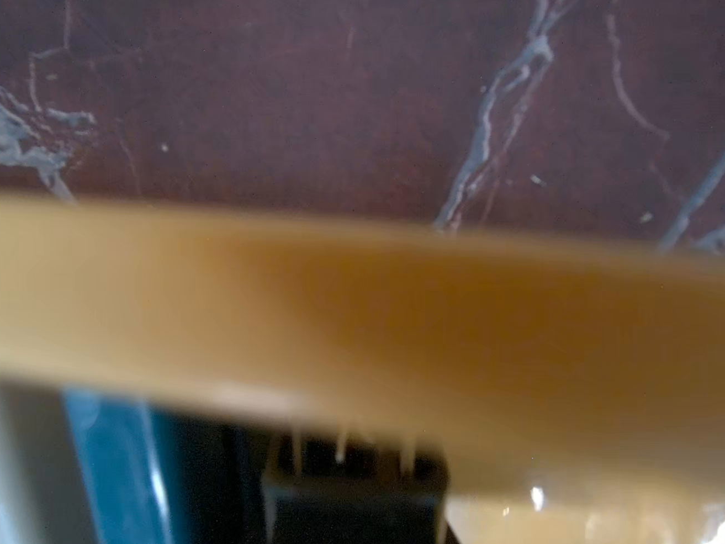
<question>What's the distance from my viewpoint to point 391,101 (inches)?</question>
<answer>3.2 in.</answer>
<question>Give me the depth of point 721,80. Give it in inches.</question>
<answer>2.9 in.</answer>
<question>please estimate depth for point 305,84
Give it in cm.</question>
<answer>8.2 cm.</answer>
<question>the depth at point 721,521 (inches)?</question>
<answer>3.4 in.</answer>
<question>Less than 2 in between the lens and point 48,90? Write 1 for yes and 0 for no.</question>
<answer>0</answer>
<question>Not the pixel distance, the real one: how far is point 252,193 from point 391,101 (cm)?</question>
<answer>3.7 cm.</answer>
